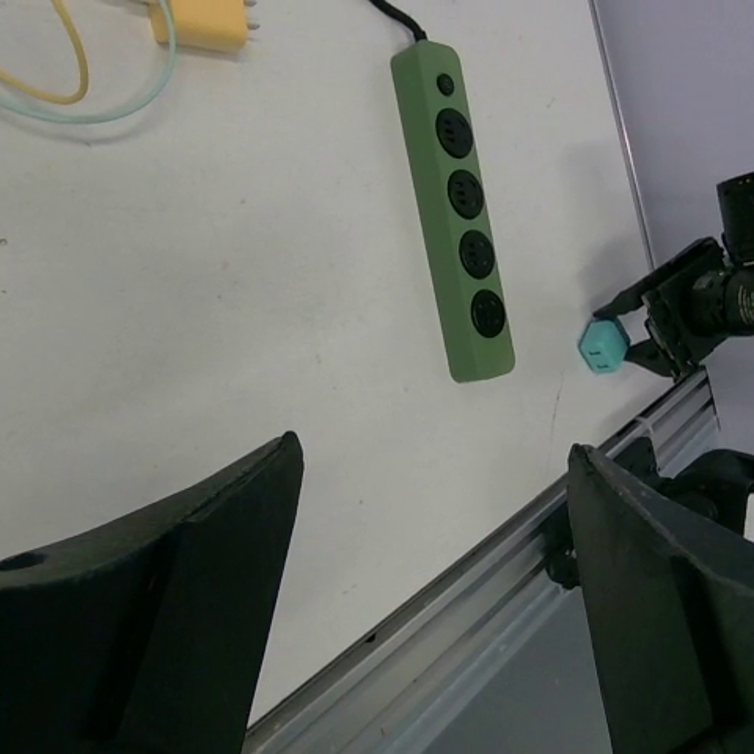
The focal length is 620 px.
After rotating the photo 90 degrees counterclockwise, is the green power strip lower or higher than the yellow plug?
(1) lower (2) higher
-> 2
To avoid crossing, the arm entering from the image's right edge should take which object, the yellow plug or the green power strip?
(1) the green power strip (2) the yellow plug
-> 1
